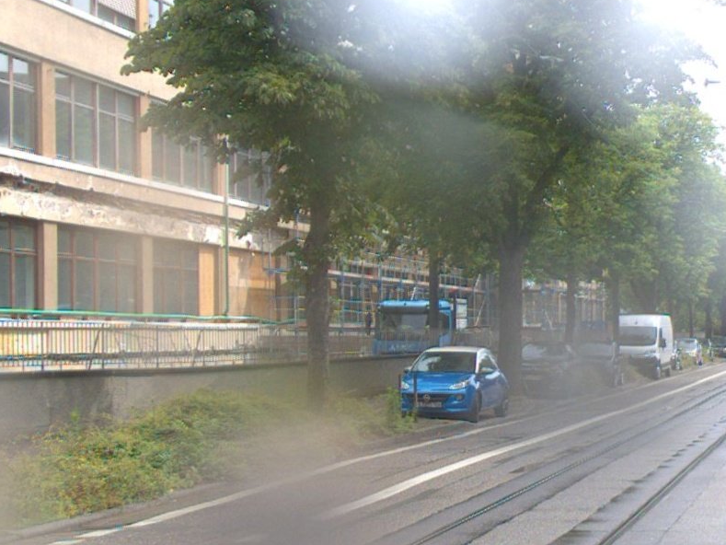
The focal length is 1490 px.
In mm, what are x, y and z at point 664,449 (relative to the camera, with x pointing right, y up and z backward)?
(4076, -2290, -19801)

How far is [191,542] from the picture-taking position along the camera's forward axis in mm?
12540

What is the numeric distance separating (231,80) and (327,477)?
613cm

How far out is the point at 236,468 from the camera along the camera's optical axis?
18.2 m

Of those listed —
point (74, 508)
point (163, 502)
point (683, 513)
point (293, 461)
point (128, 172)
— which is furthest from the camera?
point (128, 172)

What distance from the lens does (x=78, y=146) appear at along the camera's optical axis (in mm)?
45437

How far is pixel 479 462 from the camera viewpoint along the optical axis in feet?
62.8

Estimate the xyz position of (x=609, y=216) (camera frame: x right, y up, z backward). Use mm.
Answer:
(7567, 1660, -45310)

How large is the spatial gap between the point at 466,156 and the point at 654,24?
5.10 meters

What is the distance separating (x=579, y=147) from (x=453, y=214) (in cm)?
362

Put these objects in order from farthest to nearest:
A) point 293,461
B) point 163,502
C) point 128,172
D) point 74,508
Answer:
point 128,172, point 293,461, point 163,502, point 74,508

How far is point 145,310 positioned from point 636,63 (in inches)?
801

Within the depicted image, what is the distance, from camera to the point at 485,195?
32396 mm

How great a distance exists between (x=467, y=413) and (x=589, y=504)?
53.6ft

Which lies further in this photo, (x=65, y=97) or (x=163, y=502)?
(x=65, y=97)

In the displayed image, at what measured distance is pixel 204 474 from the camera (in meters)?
18.0

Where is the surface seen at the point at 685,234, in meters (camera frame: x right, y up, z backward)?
(14.69, 1.70, -66.87)

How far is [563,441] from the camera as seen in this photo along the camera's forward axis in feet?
73.8

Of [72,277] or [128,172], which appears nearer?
[72,277]

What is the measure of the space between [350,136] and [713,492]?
10681mm

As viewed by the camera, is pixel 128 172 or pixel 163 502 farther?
pixel 128 172

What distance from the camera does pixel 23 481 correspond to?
16.2m

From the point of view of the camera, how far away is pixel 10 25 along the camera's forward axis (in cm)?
4069
